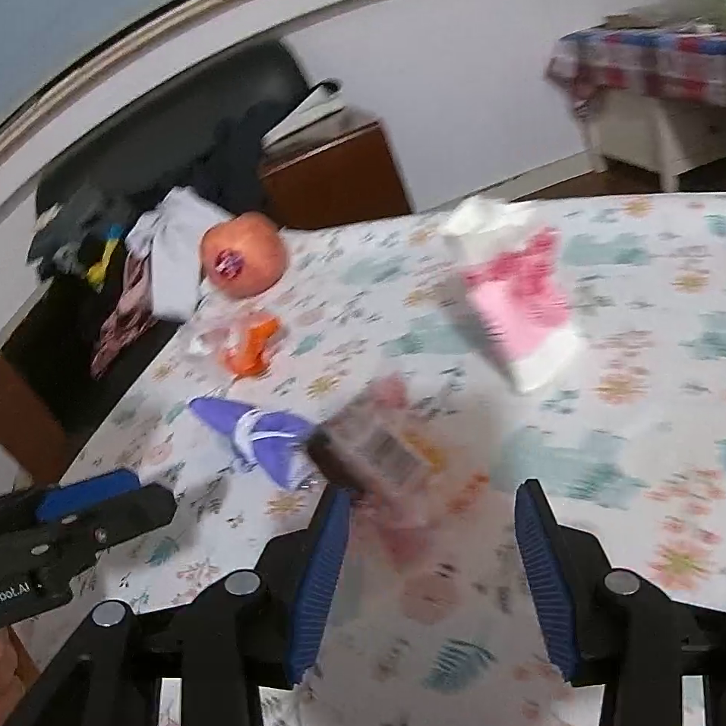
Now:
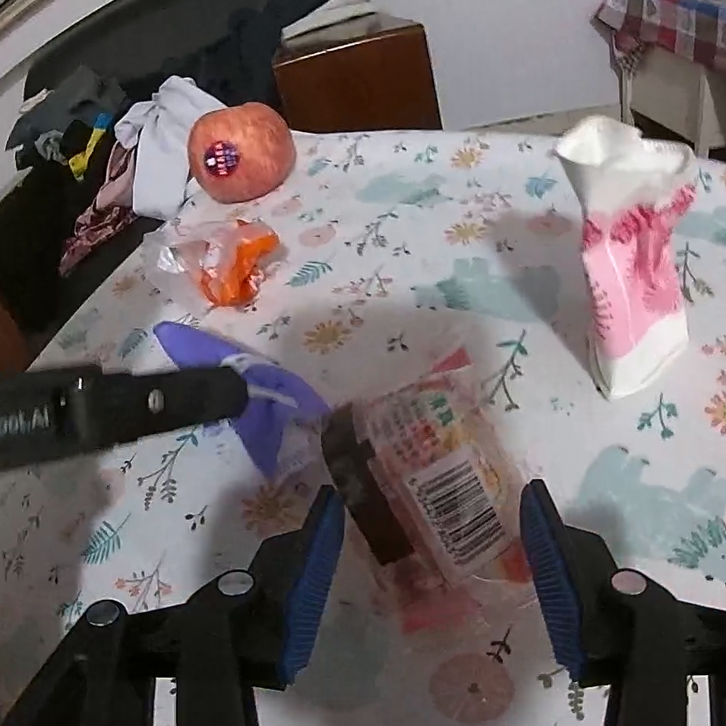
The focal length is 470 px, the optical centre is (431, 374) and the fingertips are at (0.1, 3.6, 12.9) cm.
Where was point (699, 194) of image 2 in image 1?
[604, 228]
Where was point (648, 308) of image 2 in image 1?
[539, 324]
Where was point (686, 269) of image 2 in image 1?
[590, 290]
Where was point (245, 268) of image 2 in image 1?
[258, 346]
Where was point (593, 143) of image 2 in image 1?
[468, 218]
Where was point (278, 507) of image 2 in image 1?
[294, 502]
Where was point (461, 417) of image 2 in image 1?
[409, 424]
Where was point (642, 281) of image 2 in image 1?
[526, 305]
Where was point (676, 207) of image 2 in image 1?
[539, 248]
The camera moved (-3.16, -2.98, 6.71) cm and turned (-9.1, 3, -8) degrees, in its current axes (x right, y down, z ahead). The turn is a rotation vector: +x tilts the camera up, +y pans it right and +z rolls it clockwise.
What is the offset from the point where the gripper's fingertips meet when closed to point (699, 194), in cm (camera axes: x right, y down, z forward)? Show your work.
Match in image 1: (604, 228)
Lens distortion: too large to triangulate
Depth by eye ≈ 22.4 cm
Right of the camera ≈ 15.5 cm
Down from the camera ≈ -10.3 cm
Offset = (right, down, depth) - fingertips = (15.5, -10.3, 22.4) - (0.1, 3.6, 12.9) = (15.4, -13.9, 9.5) cm
Between the fingers? no
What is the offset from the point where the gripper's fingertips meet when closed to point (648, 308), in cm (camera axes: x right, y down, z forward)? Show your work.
Match in image 1: (539, 324)
Lens distortion: too large to triangulate
Depth by eye ≈ 15.2 cm
Right of the camera ≈ 7.7 cm
Down from the camera ≈ -2.3 cm
Offset = (right, down, depth) - fingertips = (7.7, -2.3, 15.2) - (0.1, 3.6, 12.9) = (7.6, -5.9, 2.3) cm
Between the fingers? no
